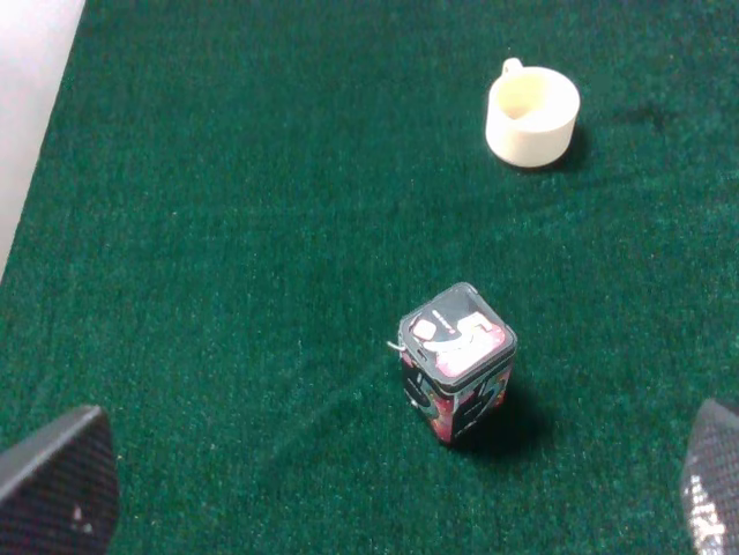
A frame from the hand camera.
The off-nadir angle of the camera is 32°.
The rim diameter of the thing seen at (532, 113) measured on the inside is 1.9in.
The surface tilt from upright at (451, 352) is 88°.
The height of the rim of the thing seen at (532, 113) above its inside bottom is 1.2in.
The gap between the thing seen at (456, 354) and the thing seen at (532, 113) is 5.8in.
